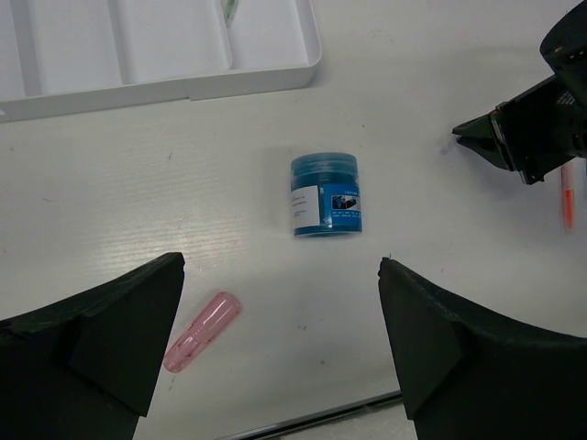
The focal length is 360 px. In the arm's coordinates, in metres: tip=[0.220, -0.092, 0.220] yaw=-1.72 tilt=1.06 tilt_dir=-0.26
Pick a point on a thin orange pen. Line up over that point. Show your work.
Thin orange pen: at (567, 188)
Spot straight below the gripper: (247, 275)
Error right in the image: about 0.379 m
Error up in the image: about 0.107 m
Image right, in the arm's axes = (cos(yaw), sin(yaw)) = (cos(-1.72), sin(-1.72)) = (-0.149, -0.989)
Image up, in the arm's axes = (-sin(yaw), cos(yaw)) = (0.989, -0.149)
Move = error right * image right + error up * image up = 0.379 * (-0.149, -0.989) + 0.107 * (0.989, -0.149) = (0.049, -0.391) m
New position = tip + move = (0.220, -0.092) + (0.049, -0.391) = (0.269, -0.483) m
Length of the move = sqrt(0.049^2 + (-0.391)^2) = 0.394 m
Lined up before moving (within 0.02 m)? 0.394 >= 0.02, so no
